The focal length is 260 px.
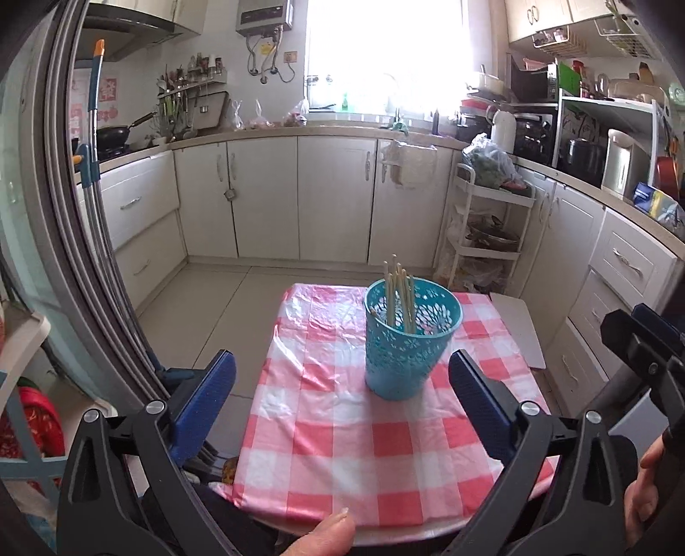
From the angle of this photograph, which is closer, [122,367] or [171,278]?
[122,367]

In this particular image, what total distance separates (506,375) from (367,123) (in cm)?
164.5

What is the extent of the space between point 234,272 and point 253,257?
0.147 m

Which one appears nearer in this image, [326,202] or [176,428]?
[176,428]

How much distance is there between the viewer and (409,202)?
1.239 meters

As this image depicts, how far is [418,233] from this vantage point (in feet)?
4.347

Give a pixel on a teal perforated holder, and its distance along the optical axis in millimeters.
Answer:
(407, 342), 293 millimeters

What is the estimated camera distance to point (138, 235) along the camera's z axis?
3.216 ft

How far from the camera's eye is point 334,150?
44.69 inches

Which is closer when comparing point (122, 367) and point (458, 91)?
point (122, 367)

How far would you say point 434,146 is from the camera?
1.019 m

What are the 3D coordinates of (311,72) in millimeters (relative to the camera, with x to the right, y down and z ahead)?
(-193, -1382, 1375)

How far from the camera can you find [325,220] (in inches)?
52.42

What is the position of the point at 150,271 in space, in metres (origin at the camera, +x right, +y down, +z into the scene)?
(-1.002, -0.032, 1.132)

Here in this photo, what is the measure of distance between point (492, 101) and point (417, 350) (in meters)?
1.558

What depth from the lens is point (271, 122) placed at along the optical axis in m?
1.462

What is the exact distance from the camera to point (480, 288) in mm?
1213

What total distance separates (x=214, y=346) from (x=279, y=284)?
0.512 metres
